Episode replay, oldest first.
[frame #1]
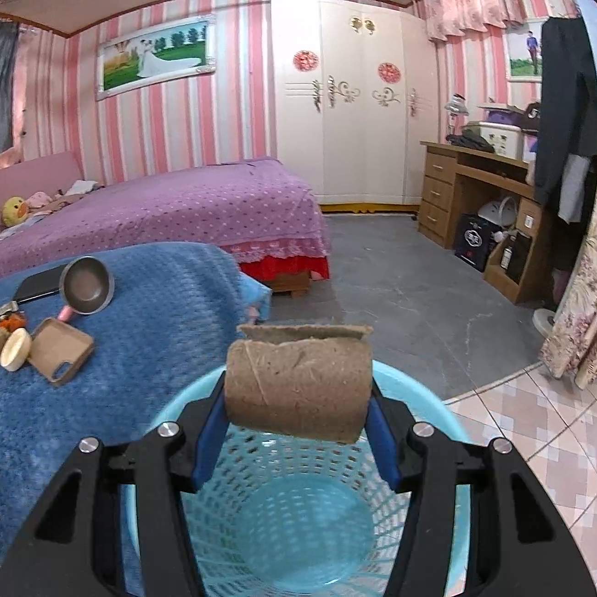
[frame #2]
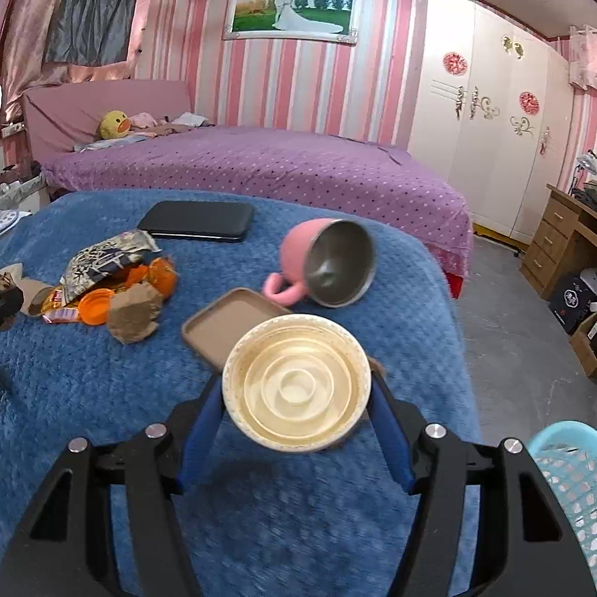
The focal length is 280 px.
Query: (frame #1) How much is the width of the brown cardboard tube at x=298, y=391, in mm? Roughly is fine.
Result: 54
